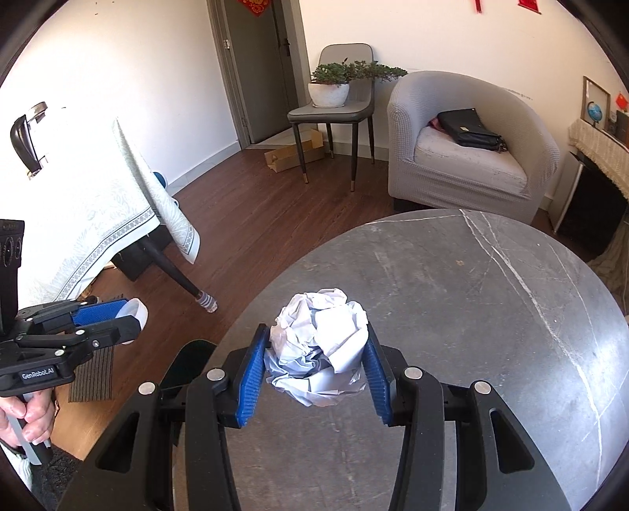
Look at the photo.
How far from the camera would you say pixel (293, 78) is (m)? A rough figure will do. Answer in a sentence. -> Relative to the camera, pixel (293, 78) sits at a depth of 2.08 m.
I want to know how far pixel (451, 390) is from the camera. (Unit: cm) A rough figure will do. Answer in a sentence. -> From the viewpoint of this photo, pixel (451, 390) is 7 cm away.
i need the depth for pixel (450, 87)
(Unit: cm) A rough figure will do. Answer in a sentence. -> Pixel (450, 87) is at a depth of 83 cm.
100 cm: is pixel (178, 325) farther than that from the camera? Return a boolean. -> False
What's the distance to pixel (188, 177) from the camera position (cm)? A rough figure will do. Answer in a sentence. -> From where the picture was taken, pixel (188, 177) is about 171 cm away.
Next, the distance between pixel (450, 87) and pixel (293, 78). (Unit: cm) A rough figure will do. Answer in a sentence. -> The actual distance between pixel (450, 87) and pixel (293, 78) is close to 194 cm.
